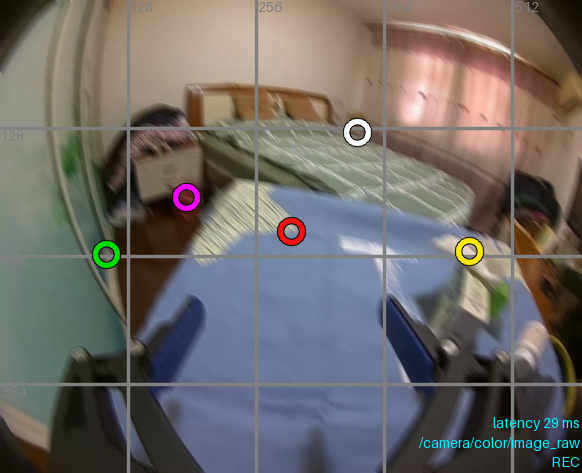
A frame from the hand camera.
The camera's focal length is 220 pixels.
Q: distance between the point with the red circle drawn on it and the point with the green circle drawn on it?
Estimated: 148 centimetres.
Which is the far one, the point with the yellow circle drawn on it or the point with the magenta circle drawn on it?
The point with the magenta circle drawn on it is the farther one.
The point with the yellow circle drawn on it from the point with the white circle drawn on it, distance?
It's about 345 centimetres.
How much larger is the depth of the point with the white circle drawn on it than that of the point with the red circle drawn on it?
Roughly 276 centimetres.
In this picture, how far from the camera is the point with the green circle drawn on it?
Roughly 113 centimetres from the viewpoint.
